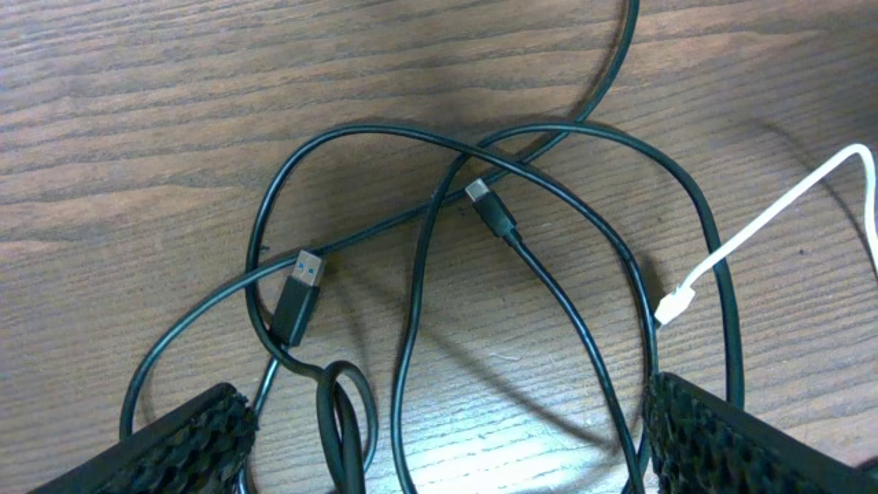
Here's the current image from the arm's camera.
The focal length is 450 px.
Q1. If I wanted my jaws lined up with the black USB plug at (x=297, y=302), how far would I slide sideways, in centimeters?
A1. left: 5.9 centimeters

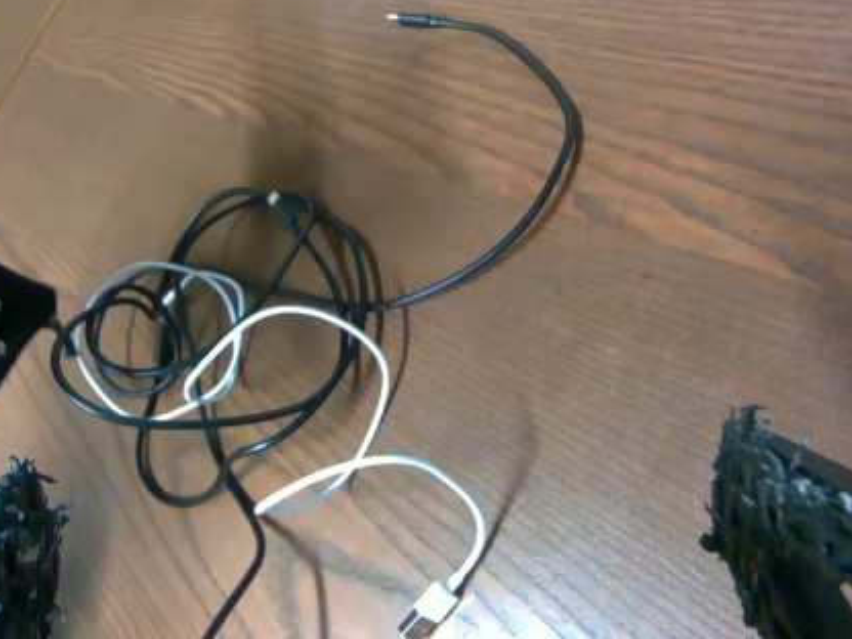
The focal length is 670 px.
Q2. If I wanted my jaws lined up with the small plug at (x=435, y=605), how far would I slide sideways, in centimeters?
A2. right: 3.2 centimeters

